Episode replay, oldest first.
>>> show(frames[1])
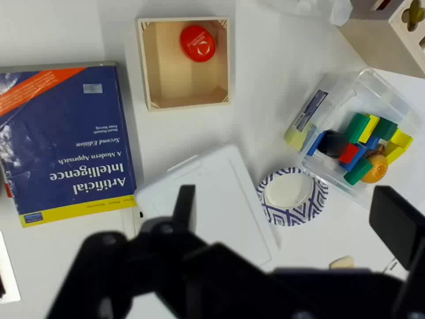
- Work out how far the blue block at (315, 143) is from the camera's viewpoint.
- 63.7 cm
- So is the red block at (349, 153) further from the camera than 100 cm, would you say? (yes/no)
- no
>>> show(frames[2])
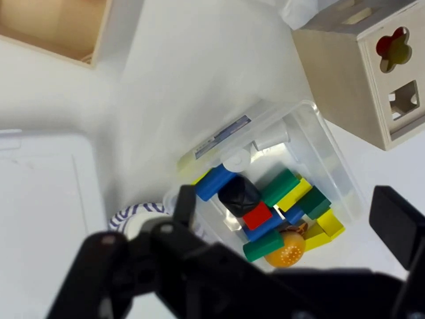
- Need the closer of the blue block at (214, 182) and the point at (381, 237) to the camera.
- the point at (381, 237)
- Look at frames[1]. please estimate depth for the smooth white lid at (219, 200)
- 61.7 cm
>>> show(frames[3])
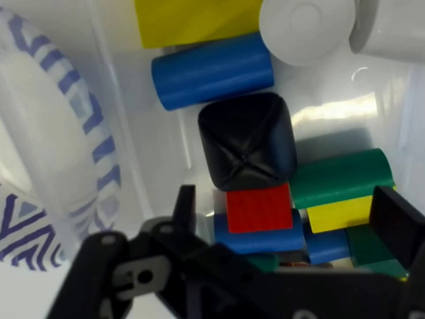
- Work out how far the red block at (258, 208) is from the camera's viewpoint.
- 20.6 cm
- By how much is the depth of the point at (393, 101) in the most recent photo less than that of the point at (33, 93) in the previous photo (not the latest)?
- 18.4 cm
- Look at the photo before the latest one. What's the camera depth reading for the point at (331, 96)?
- 41.0 cm
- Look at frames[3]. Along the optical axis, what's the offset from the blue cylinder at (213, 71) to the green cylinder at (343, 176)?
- 3.9 cm
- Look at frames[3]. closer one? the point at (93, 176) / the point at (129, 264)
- the point at (129, 264)
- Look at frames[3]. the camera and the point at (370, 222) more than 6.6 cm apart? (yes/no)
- yes
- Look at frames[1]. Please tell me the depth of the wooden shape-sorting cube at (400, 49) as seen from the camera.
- 50.1 cm
